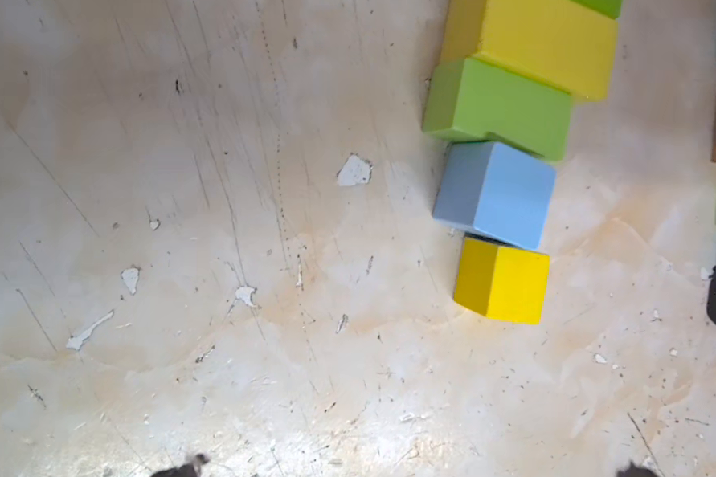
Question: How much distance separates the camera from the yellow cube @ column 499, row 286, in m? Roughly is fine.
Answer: 0.19 m

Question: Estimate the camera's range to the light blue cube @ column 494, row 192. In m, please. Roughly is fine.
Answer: 0.19 m

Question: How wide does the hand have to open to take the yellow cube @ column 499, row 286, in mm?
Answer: 33 mm

